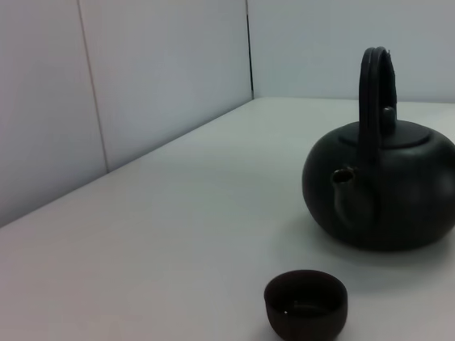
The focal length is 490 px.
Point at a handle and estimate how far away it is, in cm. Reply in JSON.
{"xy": [378, 98], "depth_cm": 36.9}
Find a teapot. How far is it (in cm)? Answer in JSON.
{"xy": [385, 179], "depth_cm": 35.7}
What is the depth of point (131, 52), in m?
0.656
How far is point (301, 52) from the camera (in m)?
0.920
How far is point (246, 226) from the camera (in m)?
0.457
